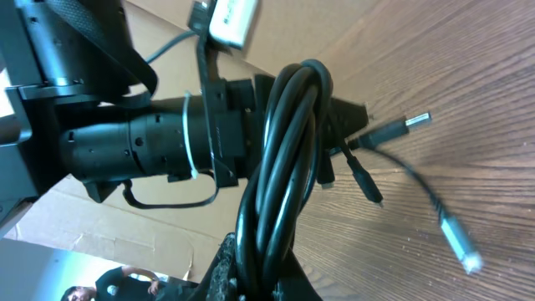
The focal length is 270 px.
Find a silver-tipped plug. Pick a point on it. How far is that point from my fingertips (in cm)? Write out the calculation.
Where the fingertips would meet: pixel (264, 248), depth ≈ 9.5 cm
Silver-tipped plug: pixel (461, 245), depth ≈ 24.3 cm
Ahead = object depth - fingertip depth = 24.3 - 9.5 = 14.8 cm
Right of the fingertips ≈ 17.8 cm
Down from the fingertips ≈ 5.2 cm
Total distance = sqrt(ahead^2 + right^2 + down^2) = sqrt(14.8^2 + 17.8^2 + 5.2^2) = 23.7 cm
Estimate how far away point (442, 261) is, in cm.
25.4
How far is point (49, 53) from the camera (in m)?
0.156
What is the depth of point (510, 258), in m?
0.208
